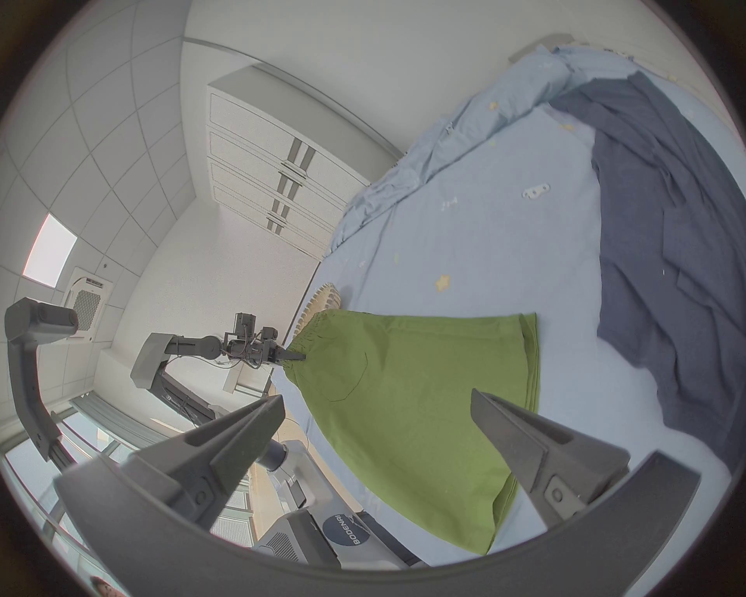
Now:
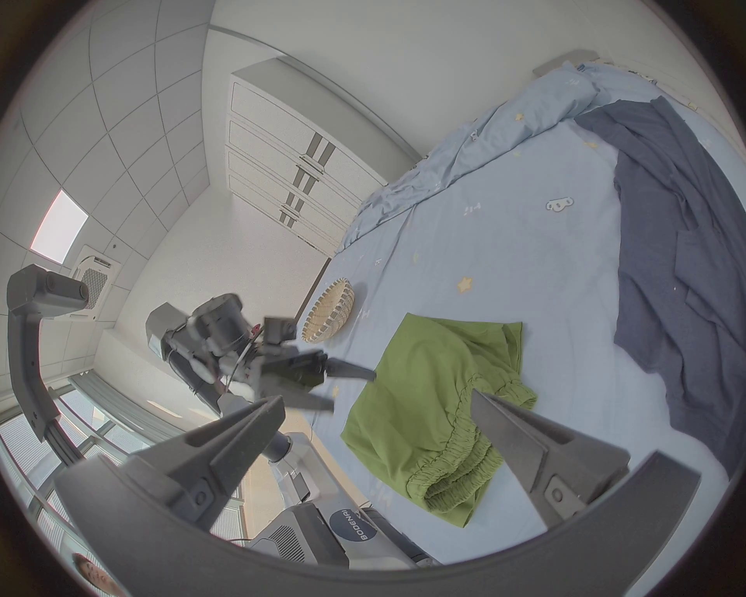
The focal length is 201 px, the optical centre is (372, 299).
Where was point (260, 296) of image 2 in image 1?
[256, 306]
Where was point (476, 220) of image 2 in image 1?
[454, 215]
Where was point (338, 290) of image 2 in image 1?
[324, 296]
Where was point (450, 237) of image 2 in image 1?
[429, 234]
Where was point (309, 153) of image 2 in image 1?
[290, 159]
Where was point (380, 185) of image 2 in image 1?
[364, 186]
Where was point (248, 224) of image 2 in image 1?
[237, 234]
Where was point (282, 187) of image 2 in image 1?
[267, 195]
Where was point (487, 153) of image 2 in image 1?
[463, 145]
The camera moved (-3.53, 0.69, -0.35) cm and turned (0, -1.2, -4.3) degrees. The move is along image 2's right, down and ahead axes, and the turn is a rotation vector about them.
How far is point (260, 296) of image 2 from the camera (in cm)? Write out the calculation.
Same point in image 1: (256, 306)
Lens distortion: too large to triangulate
Estimated depth ≈ 323.0 cm
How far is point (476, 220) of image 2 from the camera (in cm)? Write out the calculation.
Same point in image 1: (454, 215)
Lens distortion: too large to triangulate
Estimated depth ≈ 42.4 cm
